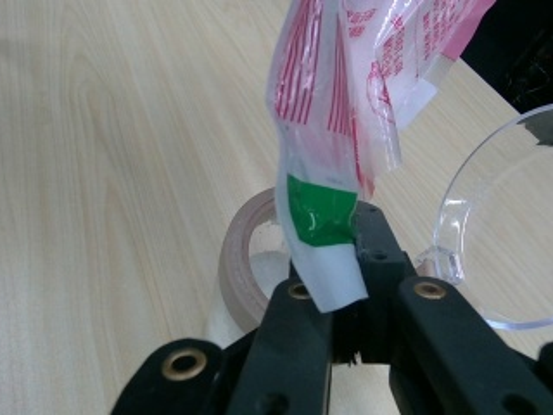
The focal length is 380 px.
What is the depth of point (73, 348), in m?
0.190
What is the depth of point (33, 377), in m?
0.177
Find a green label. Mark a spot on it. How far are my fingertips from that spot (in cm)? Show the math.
Where the fingertips would meet: pixel (339, 236), depth ≈ 11.2 cm
Green label: pixel (322, 204), depth ≈ 7.9 cm
Ahead = object depth - fingertip depth = 7.9 - 11.2 = -3.3 cm
Right of the fingertips ≈ -0.6 cm
Down from the fingertips ≈ -0.9 cm
Total distance = √(ahead² + right² + down²) = √((-3.3)² + (-0.6)² + (-0.9)²) = 3.5 cm
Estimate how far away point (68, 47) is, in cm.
33.0
